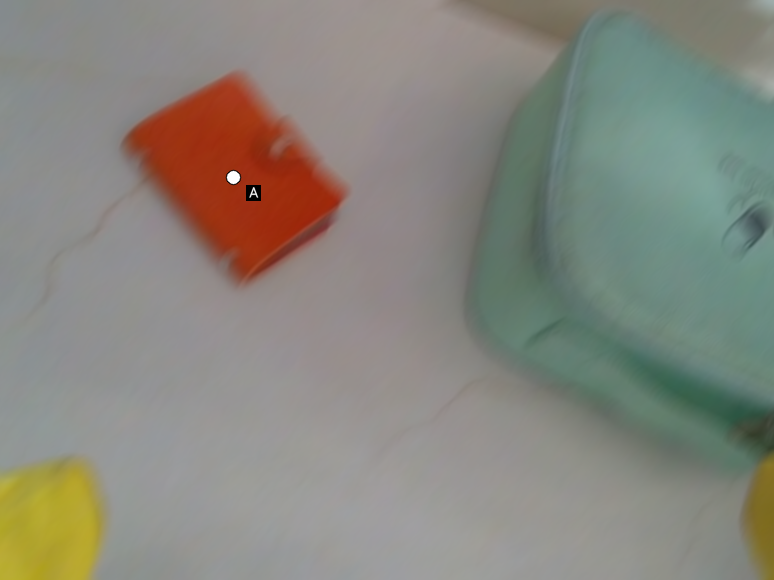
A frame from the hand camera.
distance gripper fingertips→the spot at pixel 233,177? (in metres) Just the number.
0.282
